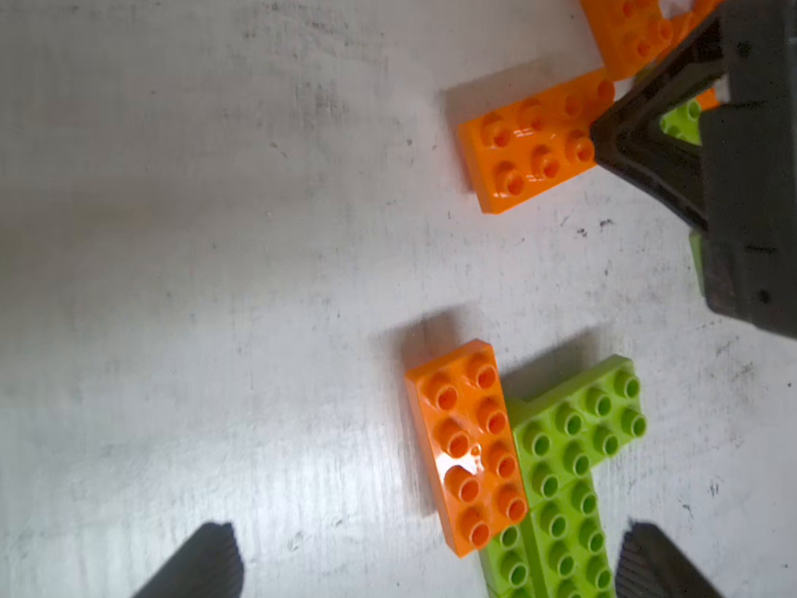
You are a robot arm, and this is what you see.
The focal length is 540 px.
Sideways distance, fingertips to the lime-green studded plastic brick at (574, 426)? Roughly is fine. 5 cm to the right.
20 cm forward along the gripper axis — would that still leave it short of the lime-green studded plastic brick at (574, 426)? (yes/no) No.
